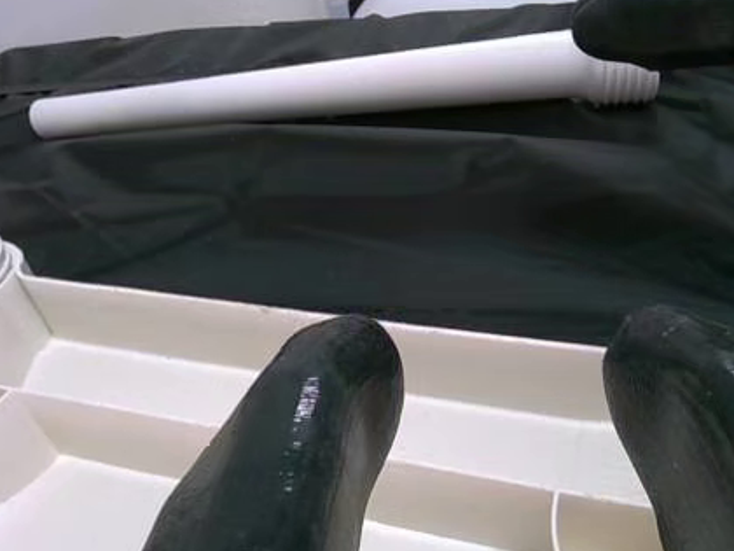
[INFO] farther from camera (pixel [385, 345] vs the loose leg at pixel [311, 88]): The loose leg at pixel [311, 88].
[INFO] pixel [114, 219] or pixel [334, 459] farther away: Pixel [114, 219].
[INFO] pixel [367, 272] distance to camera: 0.31 m.
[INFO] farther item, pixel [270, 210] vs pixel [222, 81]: Pixel [222, 81].
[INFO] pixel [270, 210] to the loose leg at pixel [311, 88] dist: 0.10 m.
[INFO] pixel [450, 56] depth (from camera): 0.40 m.
